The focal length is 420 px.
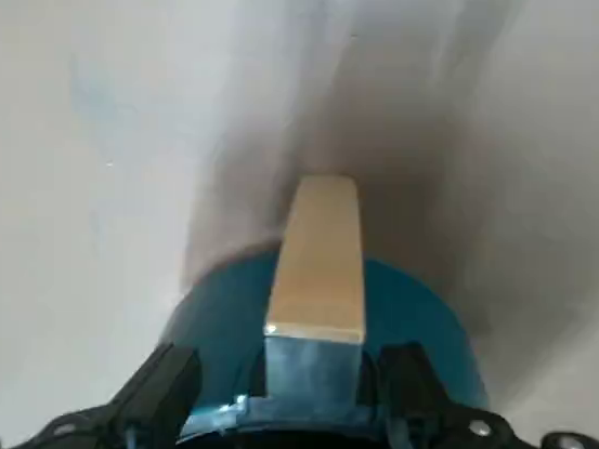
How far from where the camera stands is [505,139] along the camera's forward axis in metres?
0.225

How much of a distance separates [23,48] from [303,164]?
16.2 cm

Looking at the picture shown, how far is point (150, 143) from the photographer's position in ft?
0.813

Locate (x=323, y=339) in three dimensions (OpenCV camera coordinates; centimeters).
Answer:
(0.8, 3.9, 14.4)

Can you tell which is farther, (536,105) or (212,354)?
(536,105)

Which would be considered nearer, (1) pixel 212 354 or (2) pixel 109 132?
(1) pixel 212 354

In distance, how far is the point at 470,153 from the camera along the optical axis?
231mm

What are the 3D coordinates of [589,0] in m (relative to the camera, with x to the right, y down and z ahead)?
(0.136, -0.105, 0.188)

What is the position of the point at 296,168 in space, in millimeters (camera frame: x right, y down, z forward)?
(-2, -33, 246)

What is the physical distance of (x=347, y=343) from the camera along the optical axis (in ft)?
0.472

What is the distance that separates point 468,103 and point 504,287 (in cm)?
13.1

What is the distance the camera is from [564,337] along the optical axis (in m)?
0.292

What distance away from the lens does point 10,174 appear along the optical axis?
10.52 inches

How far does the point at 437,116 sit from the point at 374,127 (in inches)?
1.34

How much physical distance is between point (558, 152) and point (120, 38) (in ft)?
0.798

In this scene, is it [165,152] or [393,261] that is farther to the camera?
[393,261]

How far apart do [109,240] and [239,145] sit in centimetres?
11.7

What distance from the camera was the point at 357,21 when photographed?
0.203 meters

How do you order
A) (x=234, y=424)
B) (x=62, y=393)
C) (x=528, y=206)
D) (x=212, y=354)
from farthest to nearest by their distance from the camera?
1. (x=62, y=393)
2. (x=528, y=206)
3. (x=212, y=354)
4. (x=234, y=424)

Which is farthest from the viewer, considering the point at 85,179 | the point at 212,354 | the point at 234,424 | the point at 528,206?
the point at 85,179

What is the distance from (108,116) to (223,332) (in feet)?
0.459

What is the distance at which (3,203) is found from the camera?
0.916 ft

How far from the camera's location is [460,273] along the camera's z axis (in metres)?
0.273
